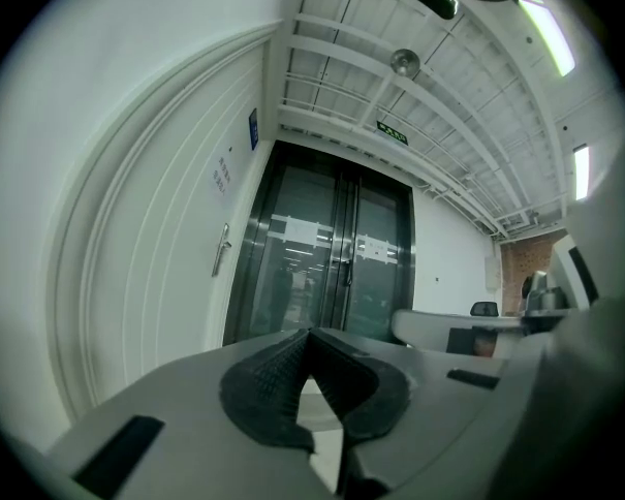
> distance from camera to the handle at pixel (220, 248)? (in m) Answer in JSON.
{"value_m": 0.86}
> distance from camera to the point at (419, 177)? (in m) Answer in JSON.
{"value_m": 1.71}
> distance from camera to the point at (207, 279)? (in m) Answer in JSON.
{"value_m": 0.76}
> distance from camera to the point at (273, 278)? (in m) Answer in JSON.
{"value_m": 1.39}
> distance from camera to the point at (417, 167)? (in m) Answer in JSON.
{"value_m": 1.60}
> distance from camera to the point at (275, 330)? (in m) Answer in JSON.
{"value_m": 1.30}
